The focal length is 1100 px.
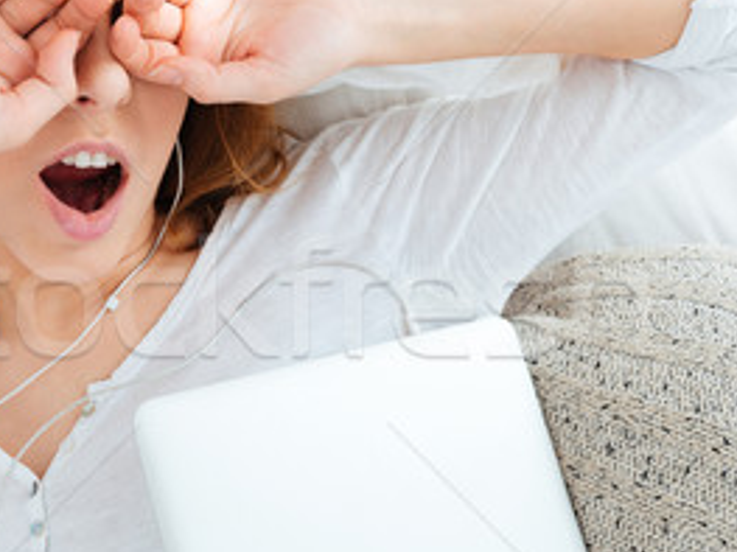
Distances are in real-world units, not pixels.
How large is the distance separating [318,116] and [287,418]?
0.43 meters

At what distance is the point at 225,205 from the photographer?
3.00ft

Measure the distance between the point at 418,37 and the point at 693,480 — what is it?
0.36m

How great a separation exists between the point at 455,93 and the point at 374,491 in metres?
0.45

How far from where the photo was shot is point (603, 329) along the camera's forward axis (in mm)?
776

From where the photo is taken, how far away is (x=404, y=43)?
80 cm

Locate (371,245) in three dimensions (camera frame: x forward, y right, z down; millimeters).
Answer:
(861, 1, -24)

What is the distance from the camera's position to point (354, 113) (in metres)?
1.01

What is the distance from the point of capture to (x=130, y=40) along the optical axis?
68 cm

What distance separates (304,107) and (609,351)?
388 mm

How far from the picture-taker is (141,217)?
32.7 inches

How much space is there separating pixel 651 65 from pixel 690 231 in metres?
0.21

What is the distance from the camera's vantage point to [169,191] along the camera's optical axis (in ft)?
3.11

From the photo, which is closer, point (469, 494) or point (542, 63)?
point (469, 494)

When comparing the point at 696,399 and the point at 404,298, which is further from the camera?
the point at 404,298

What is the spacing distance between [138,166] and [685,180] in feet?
1.62

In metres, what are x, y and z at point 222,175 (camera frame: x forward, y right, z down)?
(0.90, -0.12, -0.08)

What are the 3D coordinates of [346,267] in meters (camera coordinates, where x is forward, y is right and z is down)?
(0.86, -0.02, -0.01)

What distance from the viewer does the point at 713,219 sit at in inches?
38.7

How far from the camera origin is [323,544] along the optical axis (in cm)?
64
